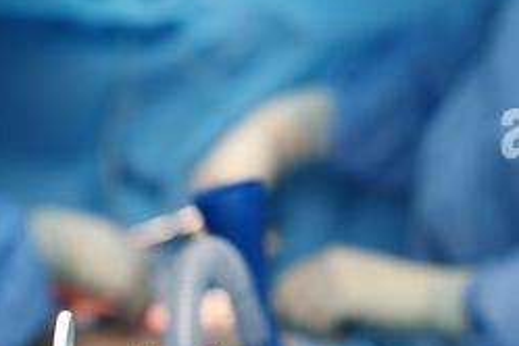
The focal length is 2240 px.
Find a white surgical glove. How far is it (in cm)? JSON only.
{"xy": [372, 292], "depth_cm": 248.1}
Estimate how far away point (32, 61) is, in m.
2.623
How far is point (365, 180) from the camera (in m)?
2.629
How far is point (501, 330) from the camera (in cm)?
233.7
